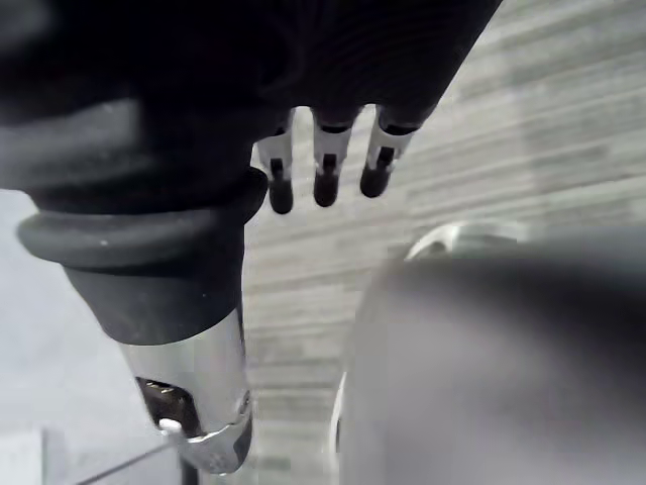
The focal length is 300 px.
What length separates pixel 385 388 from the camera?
16.4cm

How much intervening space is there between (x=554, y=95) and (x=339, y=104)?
0.654 m

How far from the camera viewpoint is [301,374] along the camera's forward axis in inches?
24.00

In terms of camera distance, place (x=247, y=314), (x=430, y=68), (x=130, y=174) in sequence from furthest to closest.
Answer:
(x=247, y=314) > (x=430, y=68) > (x=130, y=174)

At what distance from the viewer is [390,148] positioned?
14.1cm

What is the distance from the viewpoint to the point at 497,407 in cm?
13.2

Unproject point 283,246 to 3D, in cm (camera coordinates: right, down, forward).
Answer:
(-7.0, -1.9, 67.6)

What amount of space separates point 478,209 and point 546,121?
188mm

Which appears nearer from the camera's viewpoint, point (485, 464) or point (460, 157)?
point (485, 464)

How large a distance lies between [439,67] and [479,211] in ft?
1.739

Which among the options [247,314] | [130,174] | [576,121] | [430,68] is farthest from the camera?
[247,314]

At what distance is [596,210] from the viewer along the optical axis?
1.559 ft

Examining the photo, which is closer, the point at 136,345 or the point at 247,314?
the point at 136,345

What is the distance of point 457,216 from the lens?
1.802 ft

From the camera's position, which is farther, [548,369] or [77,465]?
[77,465]

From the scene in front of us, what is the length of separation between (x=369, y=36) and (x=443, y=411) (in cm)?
14.8

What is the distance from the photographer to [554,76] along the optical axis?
53.2cm

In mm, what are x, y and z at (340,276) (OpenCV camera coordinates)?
(52, 44, 613)

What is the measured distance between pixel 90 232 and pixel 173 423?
2.22 inches

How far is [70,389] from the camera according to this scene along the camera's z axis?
52.8cm

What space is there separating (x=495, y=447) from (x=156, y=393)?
136 mm

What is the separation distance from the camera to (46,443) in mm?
472

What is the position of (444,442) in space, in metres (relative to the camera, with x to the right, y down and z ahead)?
(0.058, 0.084, 0.135)
